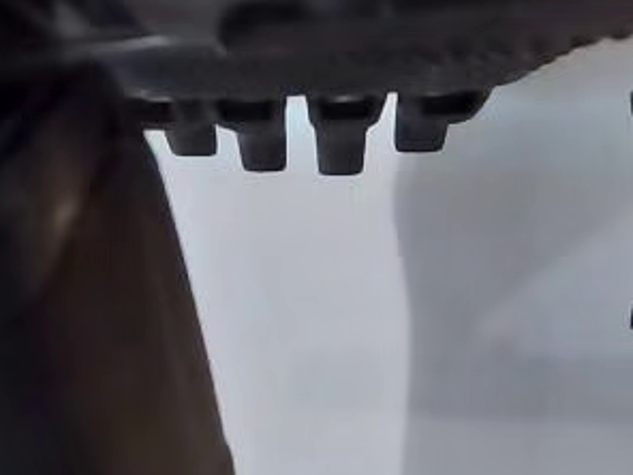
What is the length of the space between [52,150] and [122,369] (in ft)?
0.065

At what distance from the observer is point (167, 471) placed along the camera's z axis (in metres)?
0.060

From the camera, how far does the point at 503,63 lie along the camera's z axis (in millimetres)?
76

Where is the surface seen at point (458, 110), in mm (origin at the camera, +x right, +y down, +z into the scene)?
(24, -21, 112)

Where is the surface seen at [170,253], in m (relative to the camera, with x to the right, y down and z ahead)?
(-0.015, 0.002, 0.065)

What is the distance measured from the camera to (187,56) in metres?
0.069

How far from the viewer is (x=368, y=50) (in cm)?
7.2

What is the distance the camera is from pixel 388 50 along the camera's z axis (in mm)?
72

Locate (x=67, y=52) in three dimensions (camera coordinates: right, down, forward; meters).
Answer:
(-0.022, -0.017, 0.056)

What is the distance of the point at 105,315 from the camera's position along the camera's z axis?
5.4cm

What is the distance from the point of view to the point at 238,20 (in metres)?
0.065

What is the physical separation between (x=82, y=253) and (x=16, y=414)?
1.4 centimetres

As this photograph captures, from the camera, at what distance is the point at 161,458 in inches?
2.33

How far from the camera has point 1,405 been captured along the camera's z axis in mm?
47
